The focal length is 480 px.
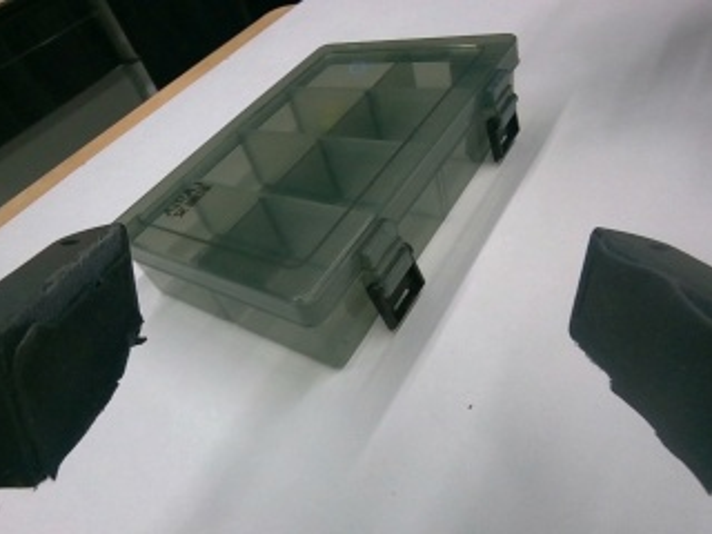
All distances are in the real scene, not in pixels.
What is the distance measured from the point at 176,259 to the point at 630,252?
0.170 meters

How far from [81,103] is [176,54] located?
1.377 ft

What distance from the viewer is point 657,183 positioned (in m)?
0.224

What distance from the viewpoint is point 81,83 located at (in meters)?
1.664

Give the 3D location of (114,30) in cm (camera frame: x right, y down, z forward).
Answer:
(-85.6, -84.0, 164.0)

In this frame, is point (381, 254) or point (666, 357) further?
point (381, 254)

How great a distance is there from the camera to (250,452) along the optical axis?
17.9 cm

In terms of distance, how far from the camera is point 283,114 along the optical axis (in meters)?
0.302

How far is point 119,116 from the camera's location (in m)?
1.764

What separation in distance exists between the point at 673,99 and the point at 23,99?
6.245 ft

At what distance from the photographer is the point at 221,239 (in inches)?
7.90

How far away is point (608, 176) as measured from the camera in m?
0.235

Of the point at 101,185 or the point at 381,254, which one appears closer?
the point at 381,254

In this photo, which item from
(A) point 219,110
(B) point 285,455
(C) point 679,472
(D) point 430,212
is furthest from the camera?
(A) point 219,110

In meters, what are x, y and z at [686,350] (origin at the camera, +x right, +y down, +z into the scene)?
(0.048, 0.012, 0.074)

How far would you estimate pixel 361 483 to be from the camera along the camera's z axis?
16.1 centimetres

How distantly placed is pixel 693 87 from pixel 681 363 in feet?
0.843

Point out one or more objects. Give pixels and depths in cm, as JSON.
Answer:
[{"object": "box", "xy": [328, 176], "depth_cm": 25.5}]
